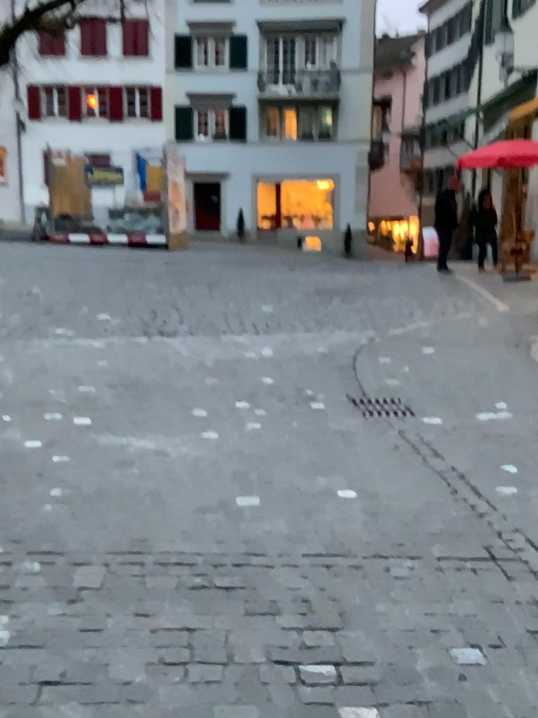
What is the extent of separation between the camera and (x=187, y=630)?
2.74 metres

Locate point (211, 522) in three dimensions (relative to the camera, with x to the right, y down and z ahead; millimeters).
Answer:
(-244, 697, 3755)

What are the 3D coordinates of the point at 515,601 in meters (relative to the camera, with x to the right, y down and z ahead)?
(0.85, 0.83, 3.05)

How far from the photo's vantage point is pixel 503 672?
256 centimetres

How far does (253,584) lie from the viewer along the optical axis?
3.11m

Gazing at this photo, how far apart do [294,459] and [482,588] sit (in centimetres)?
156

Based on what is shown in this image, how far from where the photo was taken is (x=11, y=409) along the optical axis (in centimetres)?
490

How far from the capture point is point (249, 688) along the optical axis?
240 cm

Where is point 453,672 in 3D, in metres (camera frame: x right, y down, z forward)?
(0.53, 0.90, 2.56)

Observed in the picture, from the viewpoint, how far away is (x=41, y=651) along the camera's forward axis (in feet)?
8.39

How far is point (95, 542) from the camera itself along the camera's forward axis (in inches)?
136

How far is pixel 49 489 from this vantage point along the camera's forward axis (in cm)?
406

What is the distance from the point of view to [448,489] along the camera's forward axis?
14.0ft
